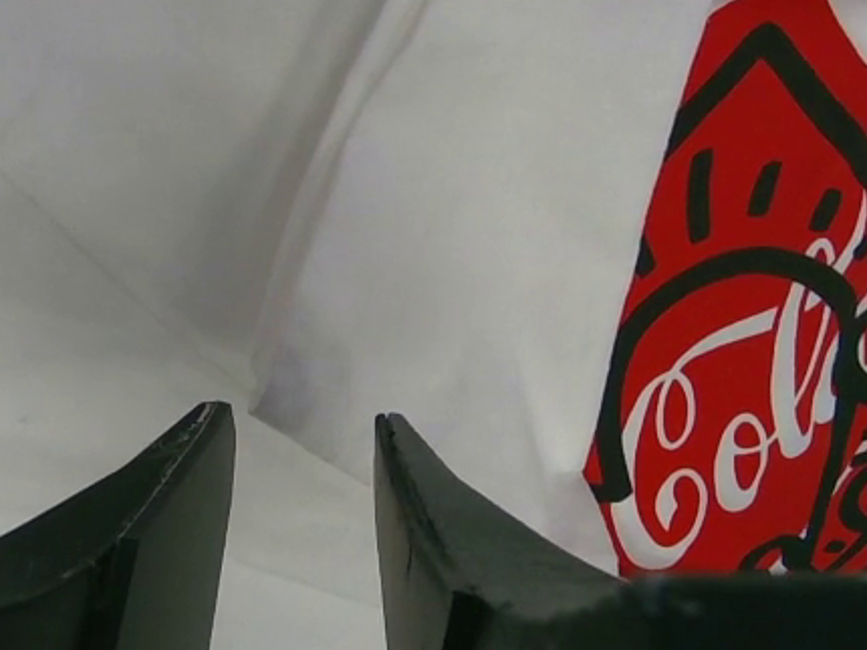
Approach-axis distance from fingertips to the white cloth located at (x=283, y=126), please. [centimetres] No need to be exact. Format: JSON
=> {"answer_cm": 5}
